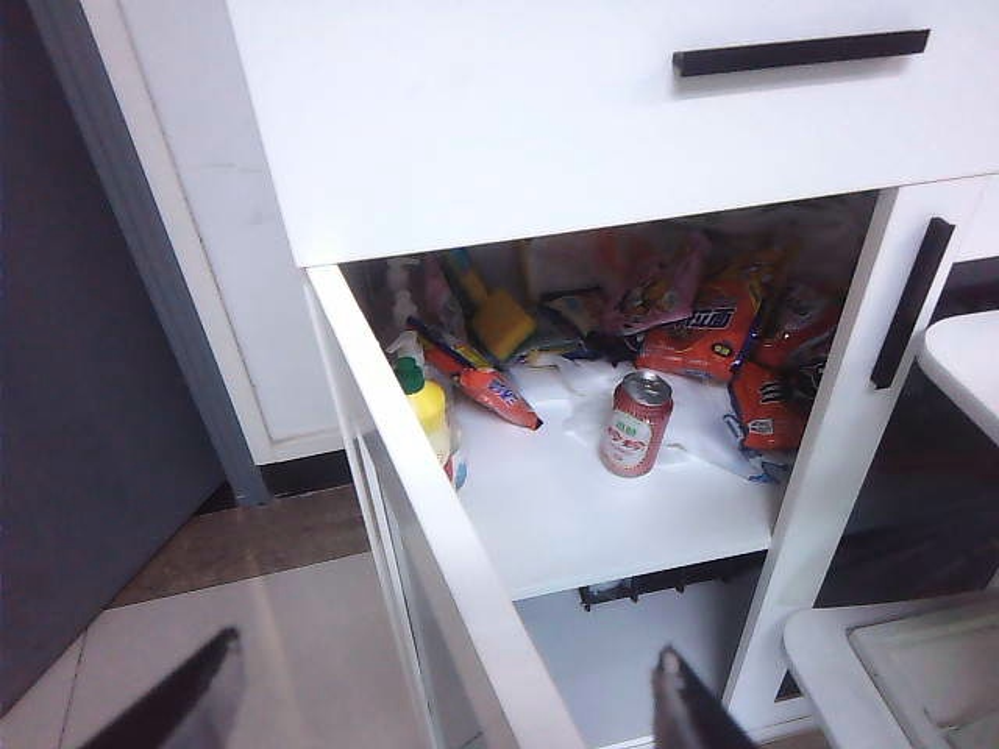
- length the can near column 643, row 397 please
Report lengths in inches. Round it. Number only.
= 5
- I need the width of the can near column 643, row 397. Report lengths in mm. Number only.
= 58
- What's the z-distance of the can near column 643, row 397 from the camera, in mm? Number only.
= 745
